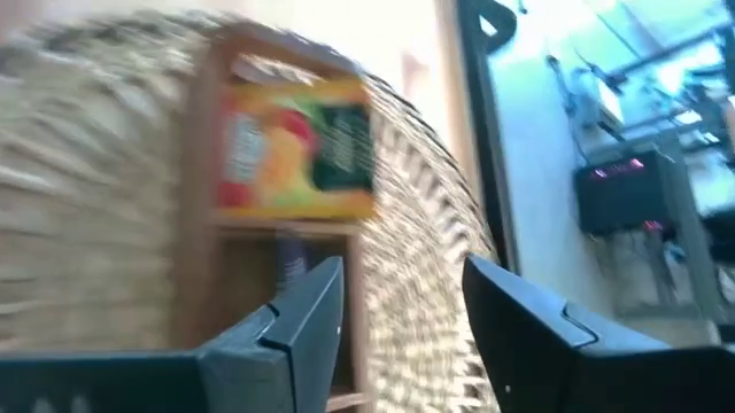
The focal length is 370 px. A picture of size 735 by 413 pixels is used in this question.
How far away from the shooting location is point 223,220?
0.159 meters

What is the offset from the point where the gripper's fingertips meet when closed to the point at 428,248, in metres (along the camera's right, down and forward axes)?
(0.030, 0.014, 0.175)

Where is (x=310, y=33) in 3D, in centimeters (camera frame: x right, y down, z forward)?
(-4.6, -12.3, 26.5)

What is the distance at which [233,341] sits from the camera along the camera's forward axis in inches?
2.34

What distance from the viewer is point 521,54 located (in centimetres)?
248.0

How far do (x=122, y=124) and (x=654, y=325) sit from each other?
132.97 inches

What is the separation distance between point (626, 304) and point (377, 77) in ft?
10.266

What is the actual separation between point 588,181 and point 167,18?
279.0 centimetres

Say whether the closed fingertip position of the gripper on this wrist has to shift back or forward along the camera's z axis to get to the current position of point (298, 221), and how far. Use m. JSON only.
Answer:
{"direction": "forward", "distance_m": 0.058}

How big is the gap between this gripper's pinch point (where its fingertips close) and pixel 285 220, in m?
0.077

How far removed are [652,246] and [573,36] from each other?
1.823 meters

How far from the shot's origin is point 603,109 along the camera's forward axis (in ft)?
9.158

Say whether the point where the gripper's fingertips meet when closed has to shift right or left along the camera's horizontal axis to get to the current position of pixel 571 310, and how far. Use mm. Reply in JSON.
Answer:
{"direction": "right", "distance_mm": 28}

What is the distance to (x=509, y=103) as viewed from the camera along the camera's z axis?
87.72 inches

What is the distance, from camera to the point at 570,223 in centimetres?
239.0

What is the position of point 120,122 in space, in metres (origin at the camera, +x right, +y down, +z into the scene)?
(-0.121, -0.040, 0.174)

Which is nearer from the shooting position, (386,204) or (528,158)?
(386,204)

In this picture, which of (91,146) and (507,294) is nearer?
(507,294)

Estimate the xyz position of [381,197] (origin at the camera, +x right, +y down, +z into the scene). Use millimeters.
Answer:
(5, -6, 266)

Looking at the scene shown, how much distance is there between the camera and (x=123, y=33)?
0.598ft

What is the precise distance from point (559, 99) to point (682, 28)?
5.485 feet

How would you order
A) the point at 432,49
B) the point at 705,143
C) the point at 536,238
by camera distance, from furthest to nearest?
1. the point at 705,143
2. the point at 536,238
3. the point at 432,49

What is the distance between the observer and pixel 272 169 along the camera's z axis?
16.5cm

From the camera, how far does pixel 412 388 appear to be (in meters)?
0.245

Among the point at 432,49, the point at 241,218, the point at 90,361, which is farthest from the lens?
the point at 432,49

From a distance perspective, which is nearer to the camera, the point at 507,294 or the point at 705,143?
the point at 507,294

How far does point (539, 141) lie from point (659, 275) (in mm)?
1322
